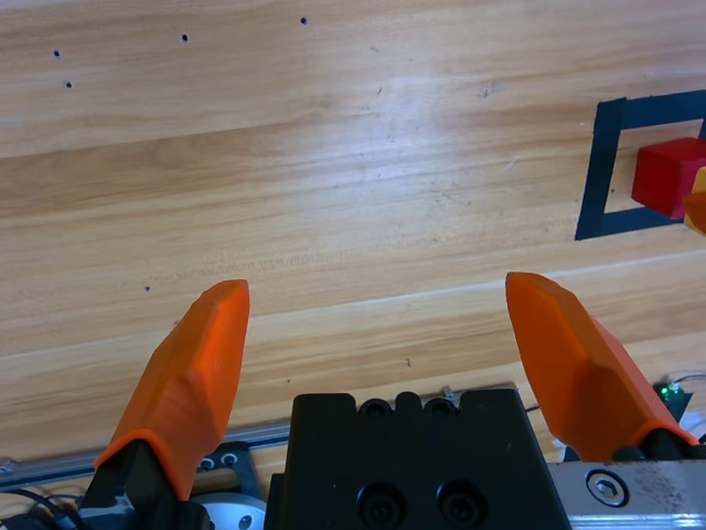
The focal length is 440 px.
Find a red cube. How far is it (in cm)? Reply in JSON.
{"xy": [666, 176], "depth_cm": 28.8}
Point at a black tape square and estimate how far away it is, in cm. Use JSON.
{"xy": [602, 165], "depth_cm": 31.0}
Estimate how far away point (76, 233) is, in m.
0.28
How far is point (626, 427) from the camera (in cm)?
9.0
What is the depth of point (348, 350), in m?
0.36
